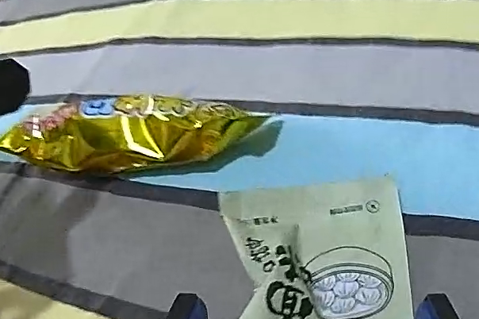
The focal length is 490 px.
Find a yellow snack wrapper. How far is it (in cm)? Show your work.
Position in the image: (114, 133)
Edge pixels: (122, 95), (130, 171)
Size in pixels = sqrt((130 - 122)**2 + (171 - 95)**2) = 76 px
True size ~ 3.1 cm
Depth = focal length * true size / size in pixels = 490 * 3.1 / 76 = 20.0 cm
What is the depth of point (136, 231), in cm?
17.4
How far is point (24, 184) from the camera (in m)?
0.204
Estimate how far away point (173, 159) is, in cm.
18.5
